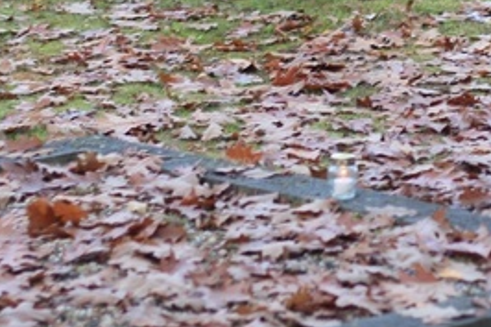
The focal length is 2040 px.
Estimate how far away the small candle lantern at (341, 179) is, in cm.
563.3
